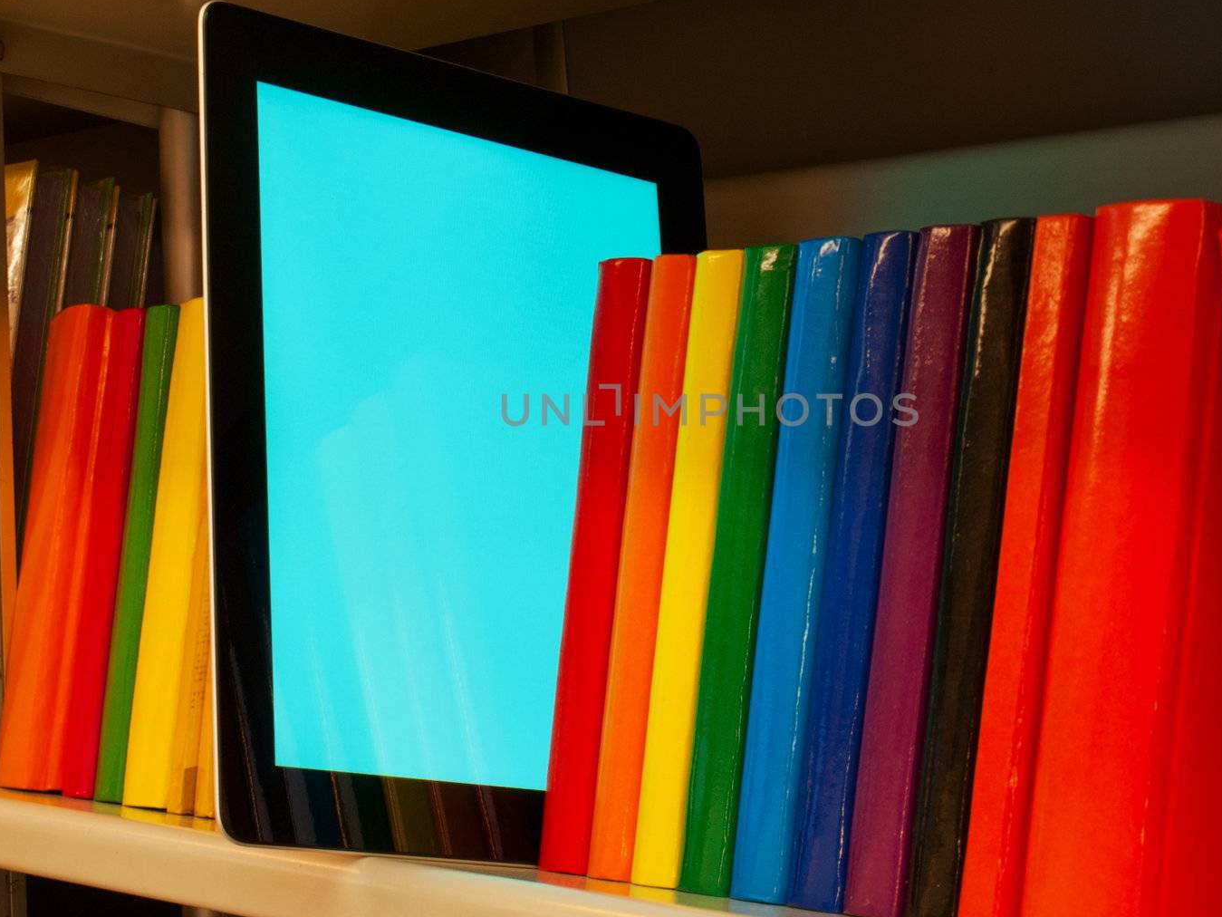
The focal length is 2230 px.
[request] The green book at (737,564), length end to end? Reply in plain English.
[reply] The length of the green book at (737,564) is about 18.8 cm.
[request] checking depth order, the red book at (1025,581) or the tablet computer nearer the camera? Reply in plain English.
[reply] The nearer to the camera, of the red book at (1025,581) and the tablet computer, is the red book.
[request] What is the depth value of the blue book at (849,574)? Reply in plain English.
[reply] From the lens, the blue book at (849,574) is about 62.8 cm away.
